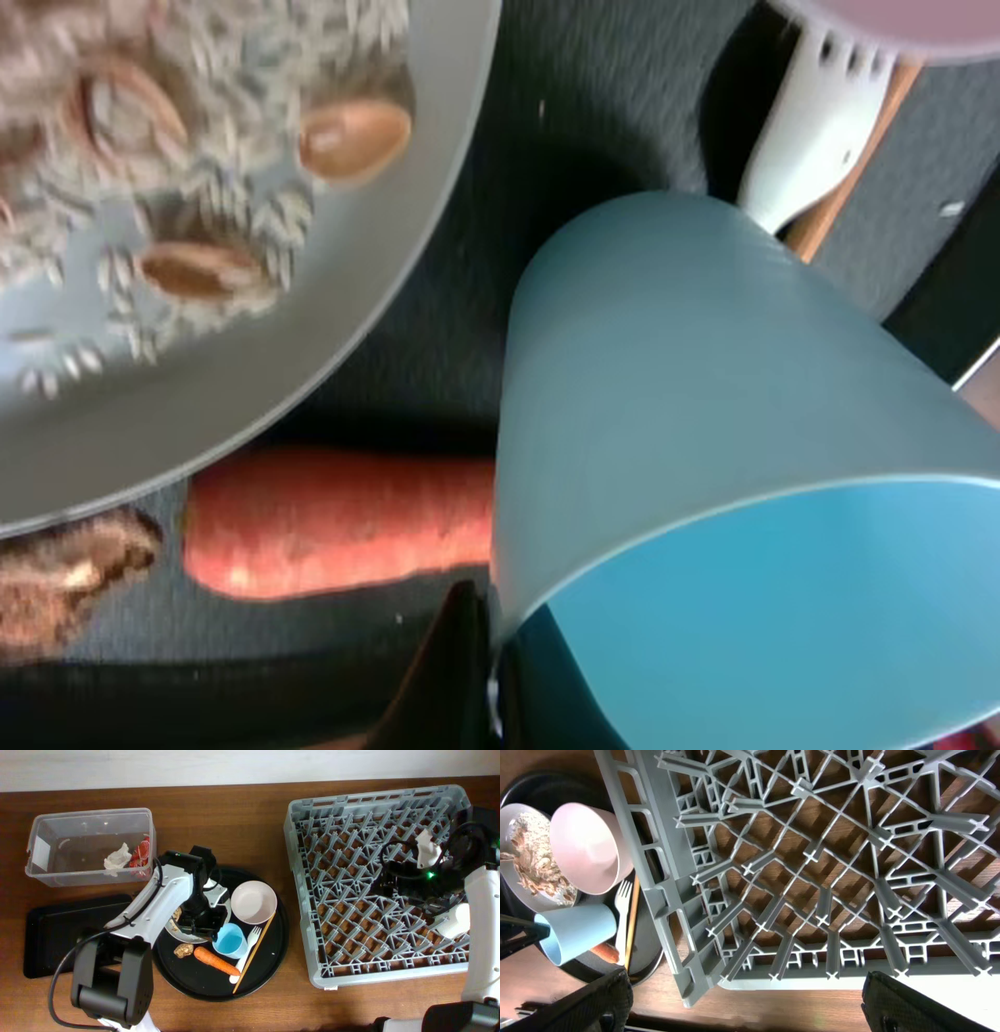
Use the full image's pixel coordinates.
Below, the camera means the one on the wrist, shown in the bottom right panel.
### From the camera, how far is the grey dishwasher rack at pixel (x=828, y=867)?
Its depth is about 28.4 cm.

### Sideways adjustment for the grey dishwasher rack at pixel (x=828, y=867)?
Estimate: 8.9 cm right.

